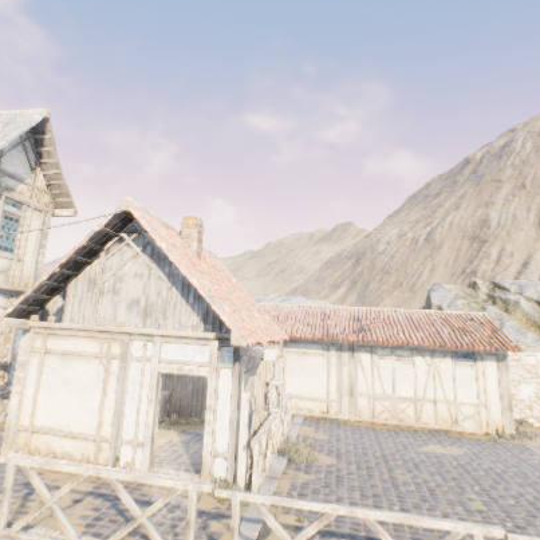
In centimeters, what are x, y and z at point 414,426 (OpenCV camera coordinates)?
(536, 577, 1768)

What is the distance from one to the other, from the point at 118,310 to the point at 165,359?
1659 mm

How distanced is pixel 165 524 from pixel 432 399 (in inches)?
503

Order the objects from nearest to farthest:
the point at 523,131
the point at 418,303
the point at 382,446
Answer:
the point at 382,446 → the point at 418,303 → the point at 523,131

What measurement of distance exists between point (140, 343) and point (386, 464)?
24.0ft

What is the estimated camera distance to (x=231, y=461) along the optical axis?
31.1ft

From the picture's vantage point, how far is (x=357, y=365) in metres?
18.3

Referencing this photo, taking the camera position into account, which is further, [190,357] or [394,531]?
[190,357]

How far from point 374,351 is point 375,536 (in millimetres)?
10543

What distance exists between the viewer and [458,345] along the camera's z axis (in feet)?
56.3

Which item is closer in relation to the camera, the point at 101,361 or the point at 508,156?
the point at 101,361

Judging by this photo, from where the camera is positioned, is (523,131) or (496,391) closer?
(496,391)

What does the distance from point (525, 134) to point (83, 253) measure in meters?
88.1

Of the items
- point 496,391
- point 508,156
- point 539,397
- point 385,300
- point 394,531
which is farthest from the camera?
point 508,156

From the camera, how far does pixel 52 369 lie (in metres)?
10.4

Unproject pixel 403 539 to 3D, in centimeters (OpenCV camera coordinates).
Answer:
(219, 444, 807)

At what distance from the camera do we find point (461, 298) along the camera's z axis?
96.7 feet

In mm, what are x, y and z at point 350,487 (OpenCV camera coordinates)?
(1710, 4716, 10395)

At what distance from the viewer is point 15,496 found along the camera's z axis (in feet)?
26.8

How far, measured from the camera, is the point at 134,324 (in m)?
10.1

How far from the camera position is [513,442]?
16.4 metres

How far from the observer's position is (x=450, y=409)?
1763 cm

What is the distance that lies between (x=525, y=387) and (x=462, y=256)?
131 ft
